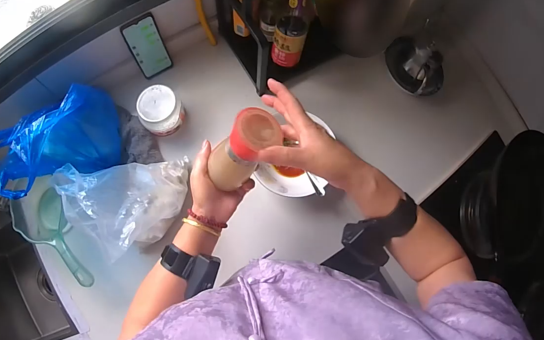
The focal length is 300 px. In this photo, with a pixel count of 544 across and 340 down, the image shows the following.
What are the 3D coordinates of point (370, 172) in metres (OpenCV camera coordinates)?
(0.110, 0.005, 0.327)

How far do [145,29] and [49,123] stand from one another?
0.960ft

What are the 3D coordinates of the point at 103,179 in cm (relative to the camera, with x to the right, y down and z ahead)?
(-28.4, 2.4, 45.8)

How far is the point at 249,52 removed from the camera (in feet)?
2.118

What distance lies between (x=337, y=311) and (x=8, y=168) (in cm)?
54.7

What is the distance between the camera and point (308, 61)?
2.152ft

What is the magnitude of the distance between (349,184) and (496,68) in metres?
0.758

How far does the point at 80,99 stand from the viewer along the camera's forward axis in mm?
440

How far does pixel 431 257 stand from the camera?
0.328 meters

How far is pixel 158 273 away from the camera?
38.7cm

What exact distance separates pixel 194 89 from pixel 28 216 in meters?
0.536

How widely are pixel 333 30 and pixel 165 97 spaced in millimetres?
420

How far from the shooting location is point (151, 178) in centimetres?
52.7

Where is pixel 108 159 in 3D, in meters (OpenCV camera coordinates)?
(-0.329, -0.012, 0.550)

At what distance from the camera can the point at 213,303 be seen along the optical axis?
283mm

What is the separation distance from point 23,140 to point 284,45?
517 mm

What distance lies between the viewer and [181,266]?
0.388 meters

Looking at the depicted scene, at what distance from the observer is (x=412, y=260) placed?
0.346 m
